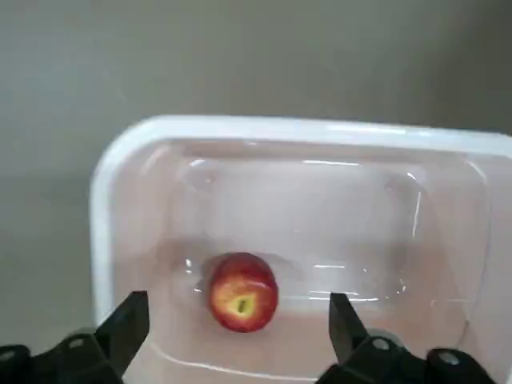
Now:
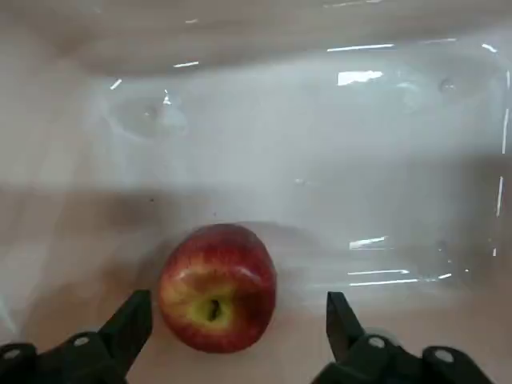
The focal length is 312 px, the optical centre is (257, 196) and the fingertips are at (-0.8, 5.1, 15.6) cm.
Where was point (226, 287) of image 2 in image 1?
[252, 293]
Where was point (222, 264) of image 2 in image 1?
[251, 280]
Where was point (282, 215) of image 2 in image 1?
[281, 250]
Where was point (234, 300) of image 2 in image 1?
[255, 301]
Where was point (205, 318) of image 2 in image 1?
[237, 310]
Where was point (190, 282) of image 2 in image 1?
[230, 289]
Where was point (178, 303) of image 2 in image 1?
[222, 301]
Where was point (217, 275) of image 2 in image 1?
[247, 286]
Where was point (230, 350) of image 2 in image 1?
[249, 331]
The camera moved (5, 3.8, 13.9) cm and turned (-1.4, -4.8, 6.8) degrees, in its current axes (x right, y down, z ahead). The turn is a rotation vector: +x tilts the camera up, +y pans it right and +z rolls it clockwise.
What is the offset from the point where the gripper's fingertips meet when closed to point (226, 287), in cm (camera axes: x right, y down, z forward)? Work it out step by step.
Same point in image 1: (252, 293)
Lens distortion: small
Without the rotation = (252, 293) rotated by (1.4, 4.8, -6.8) degrees = (289, 283)
Parallax in x = 289 - 226 = 63 px
Pixels from centre = 289 - 257 = 32 px
Depth = (focal length × move right - pixels from centre × move ahead) / parallax = (312 × 5 - 32 × 13.9) / 63 = (1560 - 444.8) / 63 = 1115.2 / 63 = 17.7 cm
Right of the camera = (x - centre x) × depth / focal length = (226 - 257) × 17.7 / 312 = -1.8 cm
Down from the camera = (y - centre y) × depth / focal length = (287 - 196) × 17.7 / 312 = 5.2 cm
From the fingertips = (right, down, depth) - fingertips = (-1.8, 5.2, 17.7) - (-0.8, 5.1, 15.6) = (-1.0, 0.1, 2.1) cm
Between the fingers? no
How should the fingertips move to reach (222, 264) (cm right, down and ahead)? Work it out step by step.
Same point in image 1: (251, 280)
Lens distortion: small
Without the rotation = (251, 280) rotated by (1.4, 4.8, -6.8) degrees = (287, 271)
Parallax in x = 287 - 222 = 65 px
Pixels from centre = 287 - 257 = 30 px
Depth = (focal length × move right - pixels from centre × move ahead) / parallax = (312 × 5 - 30 × 13.9) / 65 = (1560 - 417) / 65 = 1143 / 65 = 17.6 cm
Right of the camera = (x - centre x) × depth / focal length = (222 - 257) × 17.6 / 312 = -2.0 cm
Down from the camera = (y - centre y) × depth / focal length = (264 - 196) × 17.6 / 312 = 3.8 cm
From the fingertips = (right, down, depth) - fingertips = (-2.0, 3.8, 17.6) - (-0.8, 5.1, 15.6) = (-1.2, -1.3, 2.0) cm
Between the fingers? no
